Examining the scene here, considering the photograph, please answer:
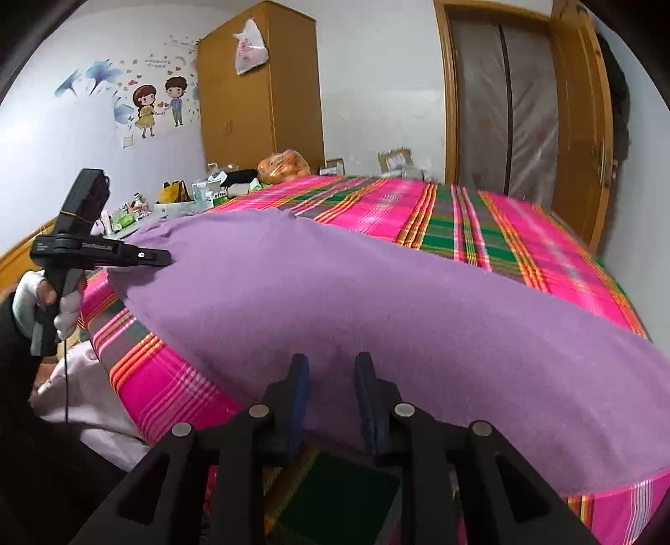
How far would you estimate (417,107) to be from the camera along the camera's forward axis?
1.295 m

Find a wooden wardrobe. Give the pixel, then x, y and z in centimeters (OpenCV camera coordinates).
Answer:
(259, 96), at (-45.9, -124.1, 120.8)

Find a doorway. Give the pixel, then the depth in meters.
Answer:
(506, 116), 1.172 meters

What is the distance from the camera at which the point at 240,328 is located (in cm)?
16.1

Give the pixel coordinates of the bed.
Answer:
(524,234)

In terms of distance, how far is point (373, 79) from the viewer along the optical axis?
1309 mm

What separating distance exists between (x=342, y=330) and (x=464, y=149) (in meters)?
1.962

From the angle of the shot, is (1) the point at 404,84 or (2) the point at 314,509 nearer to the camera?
(2) the point at 314,509

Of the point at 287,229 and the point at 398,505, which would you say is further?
the point at 287,229

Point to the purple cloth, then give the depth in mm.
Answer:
(377, 293), 175 mm

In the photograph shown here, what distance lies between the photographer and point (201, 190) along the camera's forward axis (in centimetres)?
115.4

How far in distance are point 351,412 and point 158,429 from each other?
0.104 m

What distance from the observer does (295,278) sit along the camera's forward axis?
0.667 feet

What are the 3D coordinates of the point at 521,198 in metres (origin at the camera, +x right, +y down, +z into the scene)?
(1.409, -0.716, 1.434)

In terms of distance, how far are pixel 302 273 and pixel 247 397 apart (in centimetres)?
11.3

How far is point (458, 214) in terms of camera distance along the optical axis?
0.376 meters

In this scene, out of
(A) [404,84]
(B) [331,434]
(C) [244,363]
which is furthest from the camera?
(A) [404,84]

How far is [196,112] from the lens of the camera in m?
1.488

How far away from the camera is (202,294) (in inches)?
7.81

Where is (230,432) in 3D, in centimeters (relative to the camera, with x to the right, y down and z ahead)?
(-3.0, 4.1, 6.4)

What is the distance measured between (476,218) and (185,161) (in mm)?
2088
